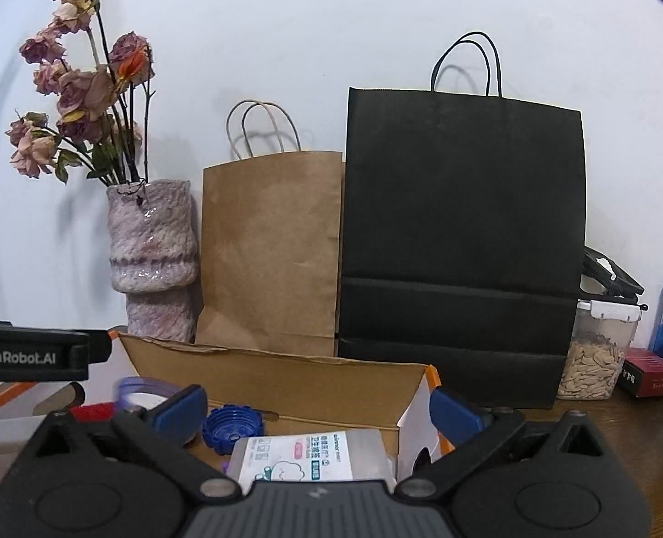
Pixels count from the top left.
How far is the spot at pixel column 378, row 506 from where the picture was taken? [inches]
~1.9 inches.

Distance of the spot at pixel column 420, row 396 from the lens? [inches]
~10.0 inches.

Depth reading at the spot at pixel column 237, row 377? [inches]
~11.9 inches.

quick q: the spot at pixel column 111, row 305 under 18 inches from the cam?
No.

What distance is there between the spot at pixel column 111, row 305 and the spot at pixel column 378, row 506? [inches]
~27.1 inches.

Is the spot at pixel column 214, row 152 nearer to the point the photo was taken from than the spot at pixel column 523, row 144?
No.

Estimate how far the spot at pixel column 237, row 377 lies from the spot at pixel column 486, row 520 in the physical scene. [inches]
~11.5 inches.

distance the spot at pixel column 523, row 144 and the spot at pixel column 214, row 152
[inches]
~16.1 inches.

